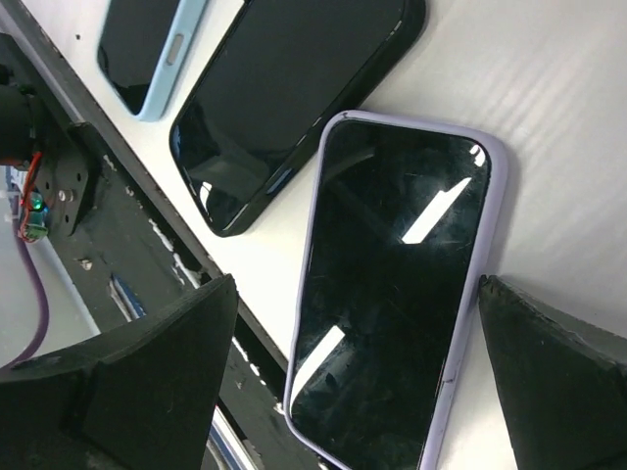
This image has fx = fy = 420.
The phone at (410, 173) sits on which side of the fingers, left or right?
Going by the photo, right.
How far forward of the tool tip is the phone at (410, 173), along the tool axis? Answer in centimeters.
About 3.4 centimeters.
